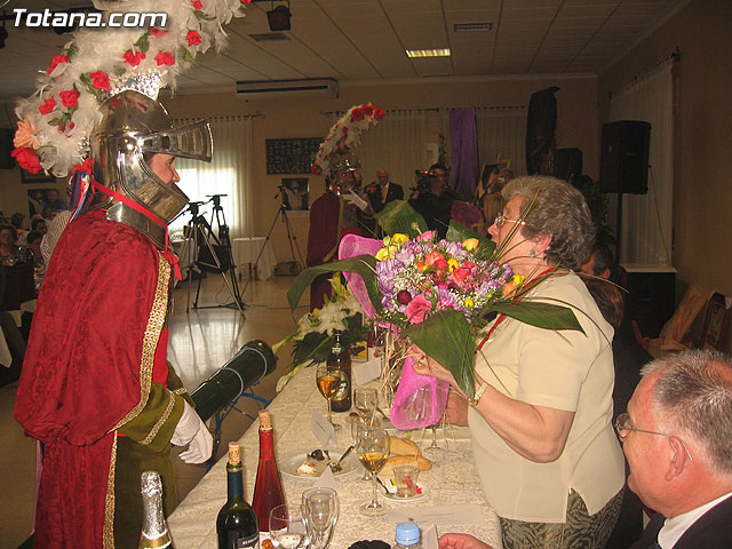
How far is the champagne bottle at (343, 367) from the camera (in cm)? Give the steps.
Edge pixels: (336, 331), (341, 412)
Real span ~ 29.0 cm
Span in the image = sqrt((341 - 336)**2 + (412 - 331)**2) = 81 px
Focal length ~ 640 px
Depth = focal length * real span / span in the image = 640 * 29.0 / 81 = 229.1 cm
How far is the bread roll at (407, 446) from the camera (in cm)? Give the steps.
Edge pixels: (388, 450), (421, 451)
Real span ~ 9.6 cm
Span in the image = sqrt((421 - 388)**2 + (451 - 450)**2) = 33 px
Depth = focal length * real span / span in the image = 640 * 9.6 / 33 = 186.2 cm
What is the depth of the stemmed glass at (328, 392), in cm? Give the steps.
Edge pixels: (334, 369), (334, 429)
Real span ~ 19.7 cm
Span in the image = 429 - 369 = 60 px
Depth = focal length * real span / span in the image = 640 * 19.7 / 60 = 210.1 cm
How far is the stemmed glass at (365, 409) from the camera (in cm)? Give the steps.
Edge pixels: (367, 386), (367, 426)
Real span ~ 11.2 cm
Span in the image = 426 - 386 = 40 px
Depth = focal length * real span / span in the image = 640 * 11.2 / 40 = 179.2 cm
